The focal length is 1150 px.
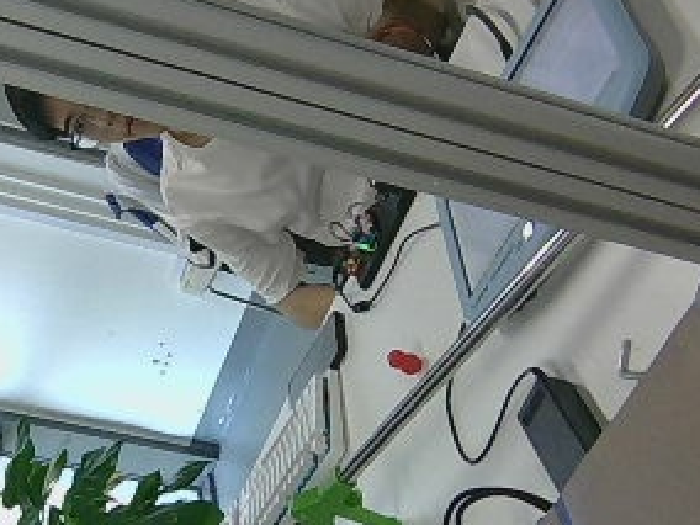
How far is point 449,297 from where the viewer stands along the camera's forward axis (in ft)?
3.875

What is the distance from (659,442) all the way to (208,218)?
1.143 meters

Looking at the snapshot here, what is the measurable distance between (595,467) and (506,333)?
307 millimetres

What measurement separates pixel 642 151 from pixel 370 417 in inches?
28.11

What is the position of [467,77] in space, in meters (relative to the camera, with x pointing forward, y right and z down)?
(0.589, 0.056, -0.091)

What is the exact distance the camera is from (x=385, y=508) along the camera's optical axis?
1.208m

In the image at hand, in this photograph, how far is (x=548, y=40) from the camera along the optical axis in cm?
106.4

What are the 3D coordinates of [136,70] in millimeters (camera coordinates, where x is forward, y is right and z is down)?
(542, -101, -91)

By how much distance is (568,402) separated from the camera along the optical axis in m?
0.917

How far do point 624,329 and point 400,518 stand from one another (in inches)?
14.59

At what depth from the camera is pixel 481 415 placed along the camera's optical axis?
1065 mm

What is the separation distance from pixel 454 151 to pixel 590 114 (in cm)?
7.2

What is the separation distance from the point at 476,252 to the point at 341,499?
271mm

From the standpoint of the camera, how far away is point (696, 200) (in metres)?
0.640

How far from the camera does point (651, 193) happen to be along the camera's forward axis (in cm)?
63.2

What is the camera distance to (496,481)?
1.013m

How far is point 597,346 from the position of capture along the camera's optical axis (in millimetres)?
930

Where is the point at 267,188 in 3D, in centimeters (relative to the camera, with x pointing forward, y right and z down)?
(171.1, -12.2, -10.9)
